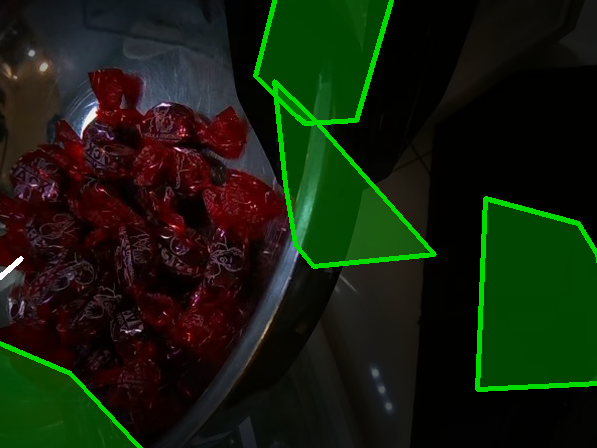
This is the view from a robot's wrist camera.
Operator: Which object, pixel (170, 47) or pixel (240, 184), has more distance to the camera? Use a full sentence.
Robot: Out of pixel (170, 47) and pixel (240, 184), the one further from the camera is pixel (170, 47).
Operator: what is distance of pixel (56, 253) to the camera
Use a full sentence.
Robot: Pixel (56, 253) appears at a camera distance of 14.5 centimeters.
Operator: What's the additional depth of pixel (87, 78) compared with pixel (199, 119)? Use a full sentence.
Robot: Pixel (87, 78) sits deeper in the scene than pixel (199, 119), by 2.7 centimeters.
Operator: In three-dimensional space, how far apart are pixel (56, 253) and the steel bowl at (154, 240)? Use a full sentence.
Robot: The segment joining pixel (56, 253) and the steel bowl at (154, 240) has a length of 4.3 centimeters.
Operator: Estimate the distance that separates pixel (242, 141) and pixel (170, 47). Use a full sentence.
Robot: The real-world distance between pixel (242, 141) and pixel (170, 47) is approximately 5.0 centimeters.
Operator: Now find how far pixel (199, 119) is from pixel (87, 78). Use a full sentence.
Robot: The actual distance between pixel (87, 78) and pixel (199, 119) is close to 6.5 centimeters.
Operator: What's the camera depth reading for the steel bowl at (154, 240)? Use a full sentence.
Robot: The steel bowl at (154, 240) is at a depth of 13.3 centimeters.
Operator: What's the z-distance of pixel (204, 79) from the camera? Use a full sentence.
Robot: The depth at pixel (204, 79) is 14.3 centimeters.
